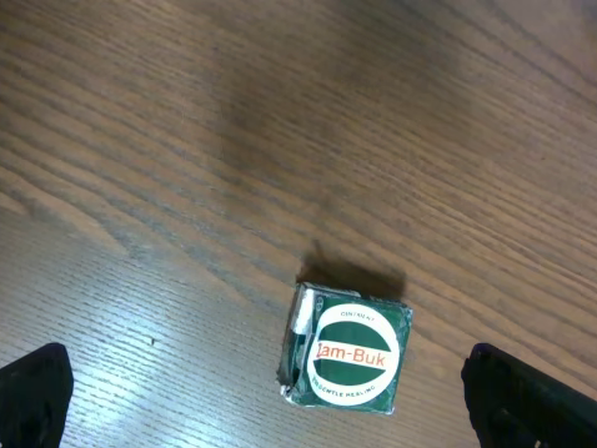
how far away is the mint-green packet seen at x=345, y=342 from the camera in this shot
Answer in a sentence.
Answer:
The depth of the mint-green packet seen at x=345, y=342 is 8.5in.
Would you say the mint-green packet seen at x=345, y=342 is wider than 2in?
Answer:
Yes
